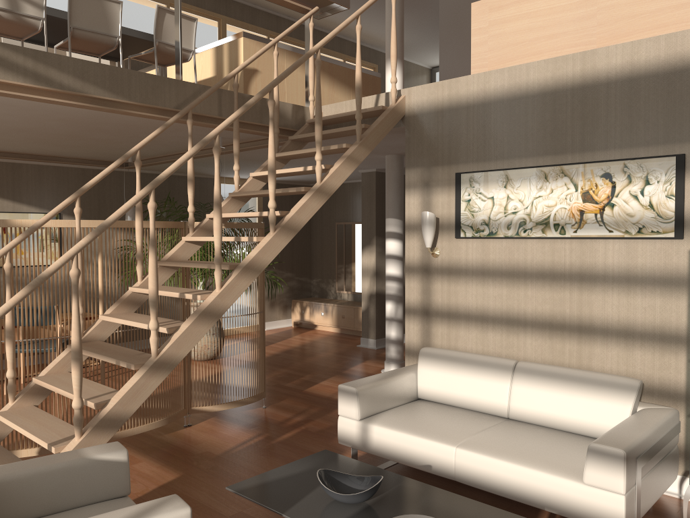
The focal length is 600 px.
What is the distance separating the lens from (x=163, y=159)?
7.16 meters

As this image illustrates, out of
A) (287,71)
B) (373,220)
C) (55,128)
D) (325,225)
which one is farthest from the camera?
(325,225)

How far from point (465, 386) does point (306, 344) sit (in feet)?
15.3

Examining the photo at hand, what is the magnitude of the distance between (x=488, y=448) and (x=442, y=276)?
5.38 feet

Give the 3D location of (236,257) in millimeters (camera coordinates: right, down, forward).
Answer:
(-1339, -21, 7352)

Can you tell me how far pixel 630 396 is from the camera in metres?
3.25

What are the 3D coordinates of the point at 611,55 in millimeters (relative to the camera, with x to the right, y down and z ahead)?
(1649, -1257, 3696)

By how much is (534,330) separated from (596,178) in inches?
42.8

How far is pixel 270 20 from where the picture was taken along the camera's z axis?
9566mm

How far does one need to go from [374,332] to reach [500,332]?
152 inches

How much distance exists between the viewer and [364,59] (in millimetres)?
11257

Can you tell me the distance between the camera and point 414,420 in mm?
3663

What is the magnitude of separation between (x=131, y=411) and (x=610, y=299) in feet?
9.52

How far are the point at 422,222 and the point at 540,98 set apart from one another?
119 cm

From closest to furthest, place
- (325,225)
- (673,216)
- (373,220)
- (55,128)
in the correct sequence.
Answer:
(673,216) < (55,128) < (373,220) < (325,225)

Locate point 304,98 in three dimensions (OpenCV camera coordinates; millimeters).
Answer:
(-464, -1829, 6802)

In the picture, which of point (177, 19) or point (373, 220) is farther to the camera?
point (373, 220)

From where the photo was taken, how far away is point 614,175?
370 centimetres

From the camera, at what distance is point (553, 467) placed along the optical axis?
2954 millimetres

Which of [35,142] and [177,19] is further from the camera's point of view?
[35,142]

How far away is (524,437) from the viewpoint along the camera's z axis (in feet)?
11.0

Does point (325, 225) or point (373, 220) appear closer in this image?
point (373, 220)

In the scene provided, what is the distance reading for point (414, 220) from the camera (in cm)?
476
